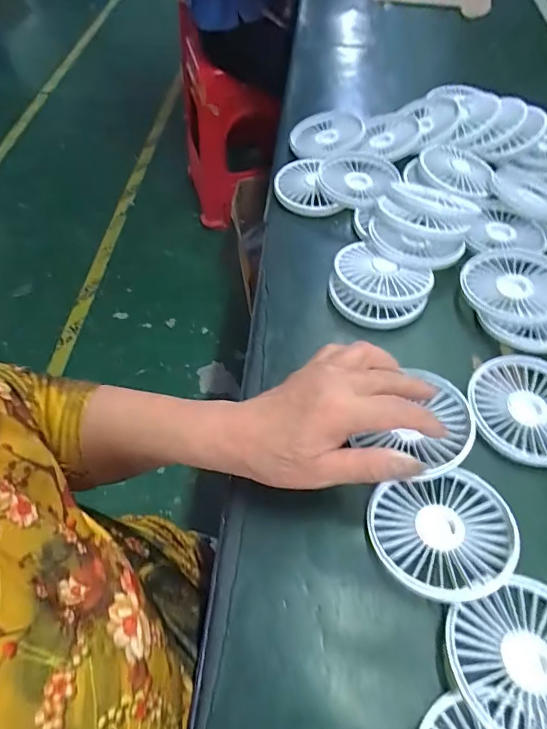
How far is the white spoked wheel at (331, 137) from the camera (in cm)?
55.5
